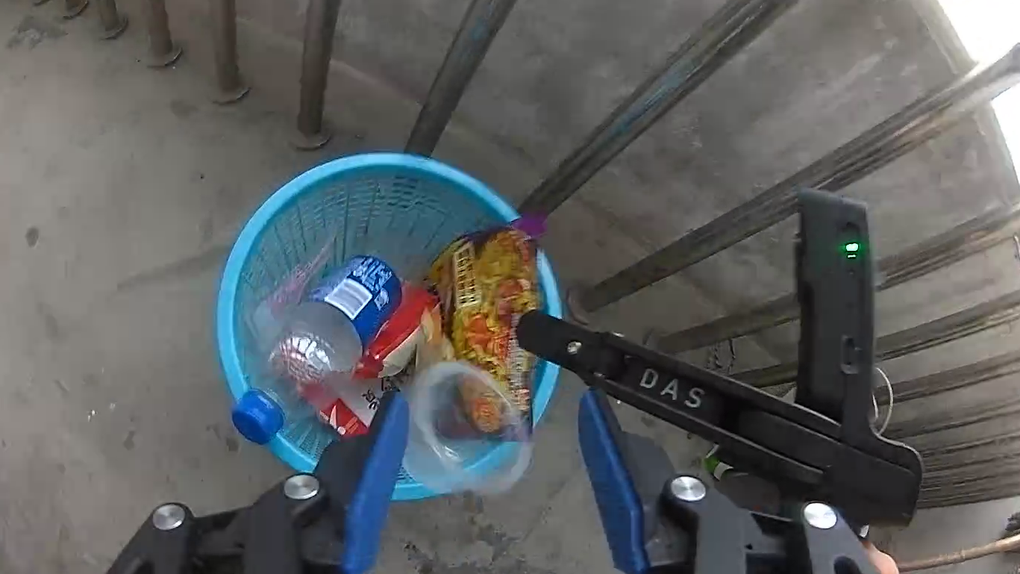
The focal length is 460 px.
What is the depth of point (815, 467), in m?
0.096
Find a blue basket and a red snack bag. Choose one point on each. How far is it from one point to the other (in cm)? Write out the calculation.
Blue basket: pixel (398, 207), depth: about 36.1 cm
Red snack bag: pixel (414, 322), depth: about 36.3 cm
Offset across the image: about 9.3 cm
Depth offset = 36.3 - 36.1 = 0.2 cm
Straight-line distance = sqrt(offset across the image^2 + depth offset^2) = sqrt(9.3^2 + 0.2^2) = 9.3 cm
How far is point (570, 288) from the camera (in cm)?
59.9
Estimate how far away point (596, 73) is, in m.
0.433
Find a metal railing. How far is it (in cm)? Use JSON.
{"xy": [721, 36], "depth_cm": 22.4}
